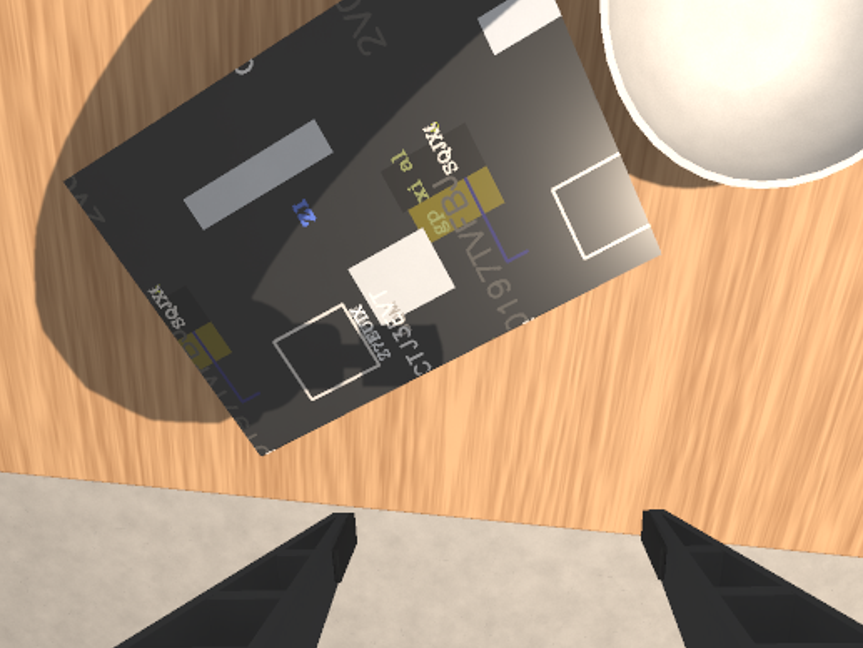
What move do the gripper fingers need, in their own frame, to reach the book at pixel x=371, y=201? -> left by 0.056 m, up by 0.071 m and forward by 0.157 m
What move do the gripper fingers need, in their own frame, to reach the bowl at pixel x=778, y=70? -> right by 0.127 m, up by 0.127 m and forward by 0.177 m
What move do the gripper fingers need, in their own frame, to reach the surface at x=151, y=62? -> left by 0.160 m, up by 0.132 m and forward by 0.184 m
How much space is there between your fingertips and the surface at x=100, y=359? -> about 0.287 m
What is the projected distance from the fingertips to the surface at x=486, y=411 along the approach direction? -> about 0.189 m
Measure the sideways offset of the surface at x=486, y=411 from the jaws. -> left by 0.005 m
